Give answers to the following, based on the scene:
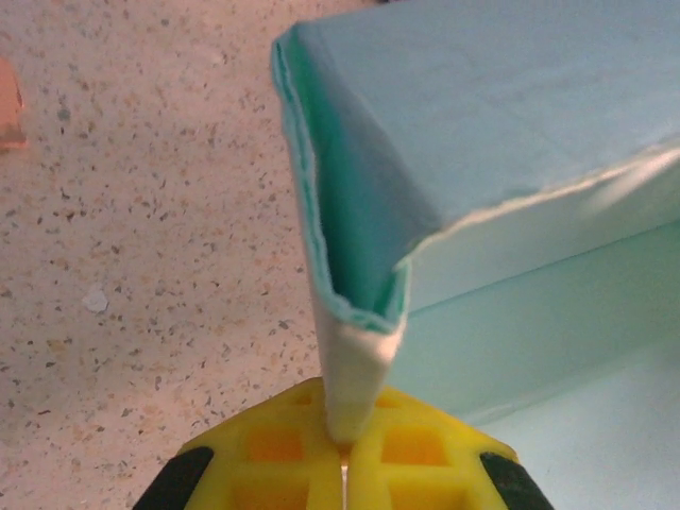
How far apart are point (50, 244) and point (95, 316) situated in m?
0.029

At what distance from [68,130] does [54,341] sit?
0.255 feet

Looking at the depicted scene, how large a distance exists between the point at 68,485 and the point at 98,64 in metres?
0.154

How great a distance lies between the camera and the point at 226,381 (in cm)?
16.5

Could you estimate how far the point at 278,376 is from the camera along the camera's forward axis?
0.176m

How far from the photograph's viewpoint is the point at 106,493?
5.42 inches

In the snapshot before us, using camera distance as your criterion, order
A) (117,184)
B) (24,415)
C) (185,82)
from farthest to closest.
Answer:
(185,82) → (117,184) → (24,415)

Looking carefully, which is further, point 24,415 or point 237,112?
point 237,112

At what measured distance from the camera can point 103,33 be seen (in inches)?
6.58

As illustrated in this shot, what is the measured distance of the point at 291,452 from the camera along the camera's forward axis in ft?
0.225

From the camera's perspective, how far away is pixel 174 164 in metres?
0.171

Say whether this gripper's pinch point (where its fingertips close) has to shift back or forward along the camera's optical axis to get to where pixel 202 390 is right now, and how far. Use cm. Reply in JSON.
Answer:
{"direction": "forward", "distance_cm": 6.6}

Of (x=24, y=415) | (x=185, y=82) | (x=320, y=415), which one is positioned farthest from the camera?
(x=185, y=82)

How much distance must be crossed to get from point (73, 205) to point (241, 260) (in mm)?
65

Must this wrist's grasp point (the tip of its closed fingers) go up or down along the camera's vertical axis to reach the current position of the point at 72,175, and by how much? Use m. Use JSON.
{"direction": "up", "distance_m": 0.063}

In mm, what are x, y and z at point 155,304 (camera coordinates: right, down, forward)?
(-70, 19, 157)

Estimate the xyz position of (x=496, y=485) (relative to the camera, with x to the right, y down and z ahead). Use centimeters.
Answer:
(2.1, 3.1, 5.5)

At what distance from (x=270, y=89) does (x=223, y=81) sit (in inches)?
0.91

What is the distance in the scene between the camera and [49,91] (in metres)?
0.153

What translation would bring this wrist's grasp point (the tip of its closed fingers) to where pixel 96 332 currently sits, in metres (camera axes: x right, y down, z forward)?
(-0.088, -0.007, 0.052)

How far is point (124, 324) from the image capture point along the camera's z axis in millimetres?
150

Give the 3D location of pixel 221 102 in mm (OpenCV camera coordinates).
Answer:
(-54, -69, 188)

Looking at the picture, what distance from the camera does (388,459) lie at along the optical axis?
0.065 m

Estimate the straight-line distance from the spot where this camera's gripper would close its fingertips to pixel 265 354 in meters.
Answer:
0.089

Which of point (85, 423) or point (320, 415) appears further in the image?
point (85, 423)

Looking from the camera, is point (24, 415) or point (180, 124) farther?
point (180, 124)
